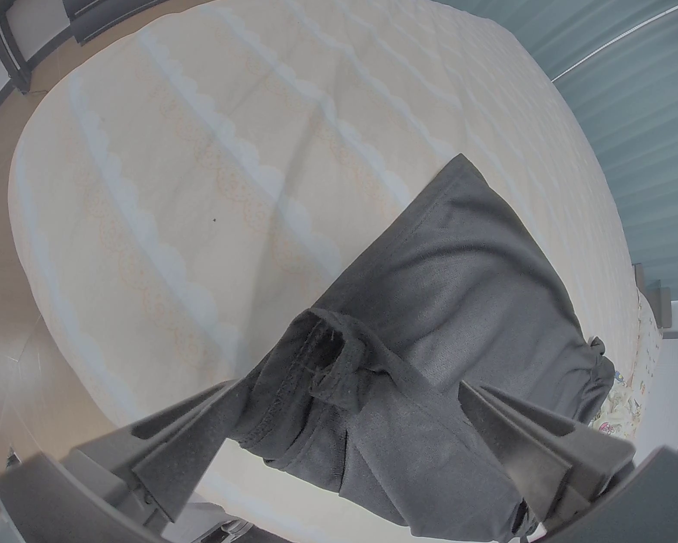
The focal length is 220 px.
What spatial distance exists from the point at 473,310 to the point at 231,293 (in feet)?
0.56

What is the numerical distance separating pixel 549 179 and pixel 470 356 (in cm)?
34.2

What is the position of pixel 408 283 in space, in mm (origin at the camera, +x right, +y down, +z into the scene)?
(46, 8, 146)

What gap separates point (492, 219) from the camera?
0.17 meters

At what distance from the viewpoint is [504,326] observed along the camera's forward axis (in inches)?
6.63

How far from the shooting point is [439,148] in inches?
7.29

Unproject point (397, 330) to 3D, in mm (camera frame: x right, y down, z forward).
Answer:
(37, 38, 137)

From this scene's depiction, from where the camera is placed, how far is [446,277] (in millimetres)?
154

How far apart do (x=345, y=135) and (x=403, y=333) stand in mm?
150

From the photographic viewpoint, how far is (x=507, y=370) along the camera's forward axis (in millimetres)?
165

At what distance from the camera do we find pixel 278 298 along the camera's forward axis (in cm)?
12.7

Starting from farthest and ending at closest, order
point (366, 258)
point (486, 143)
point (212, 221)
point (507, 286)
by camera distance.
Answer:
point (486, 143) > point (507, 286) > point (366, 258) > point (212, 221)

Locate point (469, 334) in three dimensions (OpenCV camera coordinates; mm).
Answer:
(102, 49, 155)

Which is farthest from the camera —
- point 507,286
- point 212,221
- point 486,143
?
point 486,143

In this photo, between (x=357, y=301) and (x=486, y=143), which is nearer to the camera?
(x=357, y=301)

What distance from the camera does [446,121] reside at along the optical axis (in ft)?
0.65

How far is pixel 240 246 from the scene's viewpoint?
124 mm

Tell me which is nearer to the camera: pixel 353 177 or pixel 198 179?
pixel 198 179

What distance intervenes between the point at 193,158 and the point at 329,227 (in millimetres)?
100

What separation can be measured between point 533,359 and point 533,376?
0.065ft

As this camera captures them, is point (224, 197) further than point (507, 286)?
No

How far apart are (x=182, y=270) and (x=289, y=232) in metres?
0.07

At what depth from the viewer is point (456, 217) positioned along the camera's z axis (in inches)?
6.37
